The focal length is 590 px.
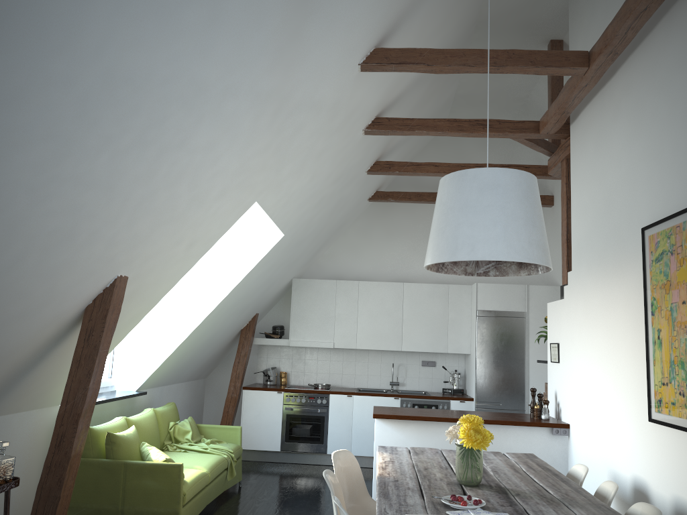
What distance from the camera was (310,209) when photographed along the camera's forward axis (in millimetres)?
6182

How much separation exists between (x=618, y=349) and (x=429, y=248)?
179 cm

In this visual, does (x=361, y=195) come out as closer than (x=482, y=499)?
No

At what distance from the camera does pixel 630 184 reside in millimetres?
4003

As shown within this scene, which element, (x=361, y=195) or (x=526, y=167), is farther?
(x=361, y=195)

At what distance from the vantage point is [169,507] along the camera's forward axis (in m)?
4.21

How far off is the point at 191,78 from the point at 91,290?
1506mm

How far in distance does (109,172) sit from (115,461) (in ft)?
8.02

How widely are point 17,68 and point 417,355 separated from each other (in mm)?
6941

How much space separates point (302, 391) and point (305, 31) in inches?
204

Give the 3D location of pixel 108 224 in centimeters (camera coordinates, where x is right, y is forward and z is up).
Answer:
(-124, 313, 17)

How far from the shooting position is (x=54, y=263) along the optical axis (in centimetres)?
299

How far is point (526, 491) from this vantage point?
10.2ft

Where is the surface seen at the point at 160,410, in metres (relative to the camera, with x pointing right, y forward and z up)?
(-1.77, 5.78, -1.49)

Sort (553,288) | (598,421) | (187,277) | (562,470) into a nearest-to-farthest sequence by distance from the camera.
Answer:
1. (598,421)
2. (562,470)
3. (187,277)
4. (553,288)

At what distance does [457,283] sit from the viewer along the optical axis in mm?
8377

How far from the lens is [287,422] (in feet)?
24.6

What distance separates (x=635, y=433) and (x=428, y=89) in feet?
13.2

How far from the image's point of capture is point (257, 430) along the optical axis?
7.50 metres

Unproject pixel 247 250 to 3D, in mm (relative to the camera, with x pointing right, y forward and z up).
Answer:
(-985, 6088, 72)

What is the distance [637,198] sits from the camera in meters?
3.90

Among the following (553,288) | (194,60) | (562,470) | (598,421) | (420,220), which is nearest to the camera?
(194,60)
